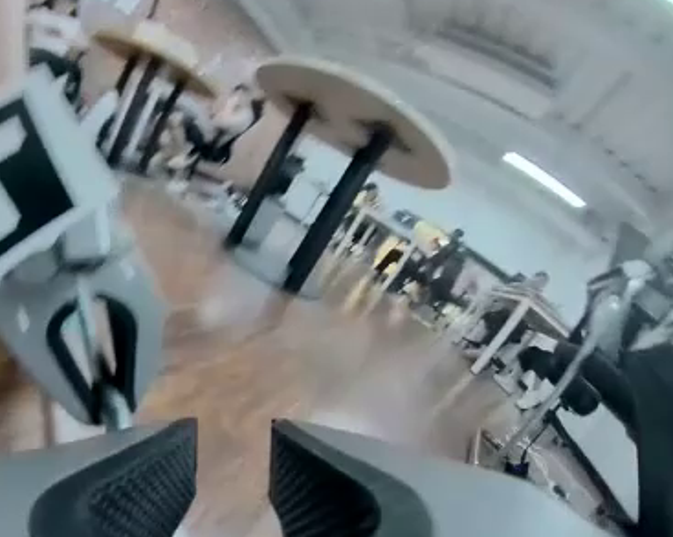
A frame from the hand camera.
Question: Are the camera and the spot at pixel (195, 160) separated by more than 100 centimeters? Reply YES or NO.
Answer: YES

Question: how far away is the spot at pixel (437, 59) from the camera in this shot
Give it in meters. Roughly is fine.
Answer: 2.77 meters

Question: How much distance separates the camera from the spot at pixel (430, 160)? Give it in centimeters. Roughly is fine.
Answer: 94 centimeters

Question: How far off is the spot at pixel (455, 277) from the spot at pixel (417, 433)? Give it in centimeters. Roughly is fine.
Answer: 376 centimeters

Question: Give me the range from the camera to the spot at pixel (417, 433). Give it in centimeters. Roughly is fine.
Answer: 77 centimeters

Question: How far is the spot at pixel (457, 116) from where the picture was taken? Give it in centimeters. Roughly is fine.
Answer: 390 centimeters

